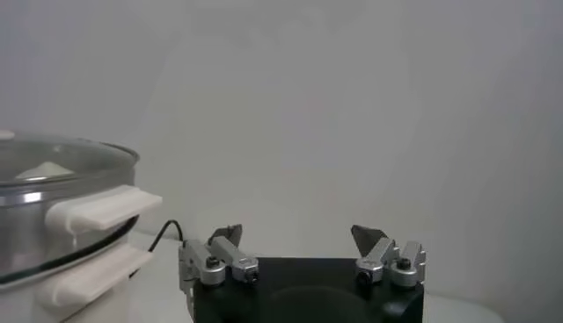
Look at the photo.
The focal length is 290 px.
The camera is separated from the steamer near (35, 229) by 20.5 cm.
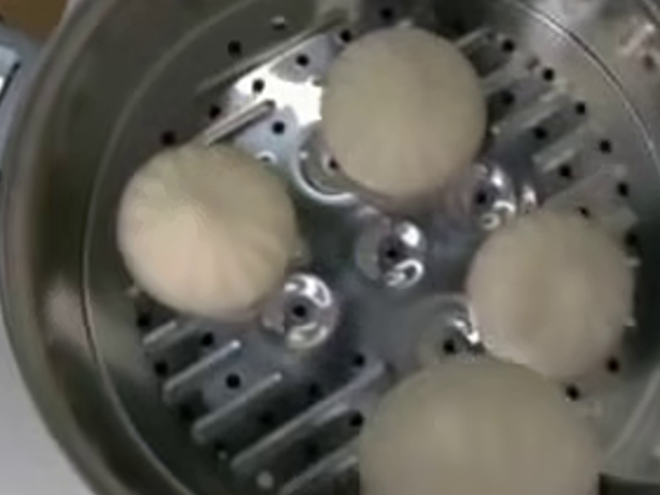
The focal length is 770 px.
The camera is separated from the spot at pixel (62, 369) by 31.7 cm.
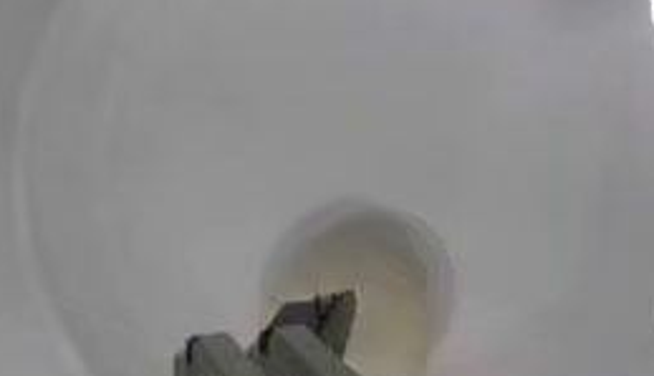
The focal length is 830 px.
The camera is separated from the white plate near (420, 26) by 38.5 cm.
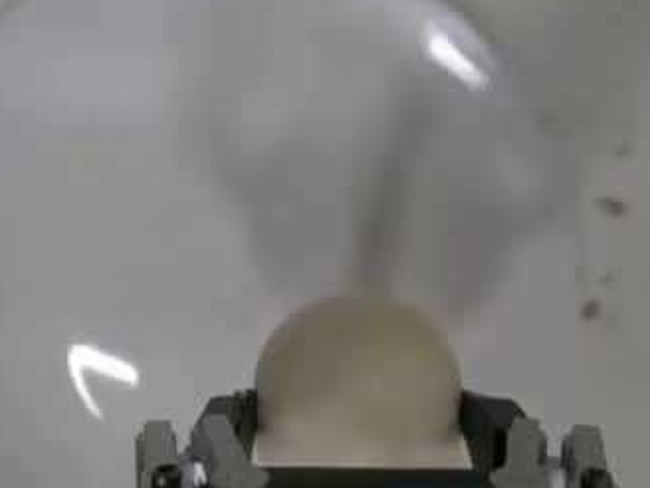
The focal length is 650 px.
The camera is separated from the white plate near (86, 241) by 31.3 cm.
